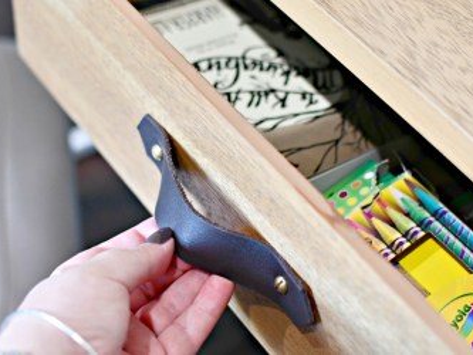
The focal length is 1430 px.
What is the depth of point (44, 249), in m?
1.077
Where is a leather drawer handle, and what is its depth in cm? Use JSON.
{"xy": [220, 240], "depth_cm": 83.7}
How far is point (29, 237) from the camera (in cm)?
108.0
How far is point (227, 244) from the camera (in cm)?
83.5
